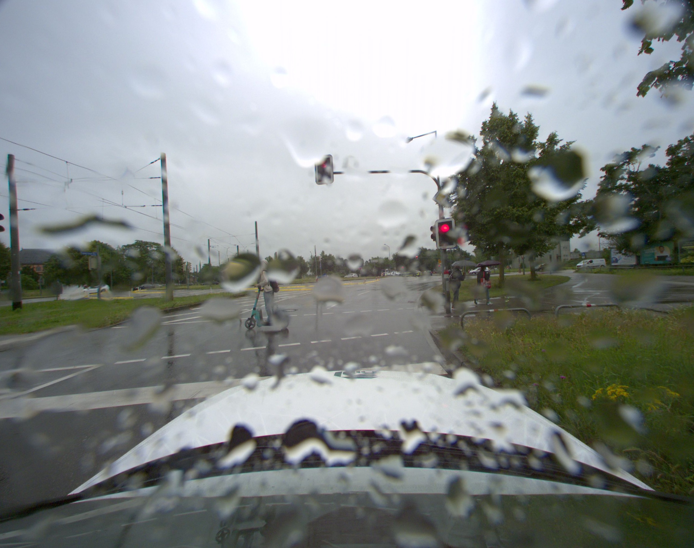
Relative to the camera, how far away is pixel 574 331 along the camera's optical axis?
15.4ft

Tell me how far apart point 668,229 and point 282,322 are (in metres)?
45.3

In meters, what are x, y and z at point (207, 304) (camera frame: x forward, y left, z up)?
(13.23, 7.36, -1.61)

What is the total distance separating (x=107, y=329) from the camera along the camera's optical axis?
26.0 feet

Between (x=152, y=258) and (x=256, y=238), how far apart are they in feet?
181

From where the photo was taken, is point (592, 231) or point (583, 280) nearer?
point (583, 280)

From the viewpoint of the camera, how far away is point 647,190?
33268 mm

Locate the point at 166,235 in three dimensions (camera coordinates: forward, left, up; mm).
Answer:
(14974, 10657, 2132)

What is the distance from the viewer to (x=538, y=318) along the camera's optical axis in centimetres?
568

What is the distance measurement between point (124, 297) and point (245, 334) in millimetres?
22631

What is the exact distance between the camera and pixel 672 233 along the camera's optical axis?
101 feet

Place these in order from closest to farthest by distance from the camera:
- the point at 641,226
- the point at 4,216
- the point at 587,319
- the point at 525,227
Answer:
the point at 587,319, the point at 4,216, the point at 525,227, the point at 641,226

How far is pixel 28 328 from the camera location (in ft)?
26.4

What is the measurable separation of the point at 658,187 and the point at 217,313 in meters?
51.7

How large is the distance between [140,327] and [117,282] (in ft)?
308

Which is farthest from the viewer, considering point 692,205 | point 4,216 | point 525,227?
point 692,205

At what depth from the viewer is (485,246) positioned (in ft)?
81.2

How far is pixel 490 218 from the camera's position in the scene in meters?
14.8

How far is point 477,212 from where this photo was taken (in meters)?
17.6

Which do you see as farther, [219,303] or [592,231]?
[592,231]

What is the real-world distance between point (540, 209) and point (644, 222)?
115ft

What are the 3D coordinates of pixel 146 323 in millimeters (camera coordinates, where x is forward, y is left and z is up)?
(9678, 7640, -1896)

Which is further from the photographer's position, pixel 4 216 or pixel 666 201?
pixel 666 201
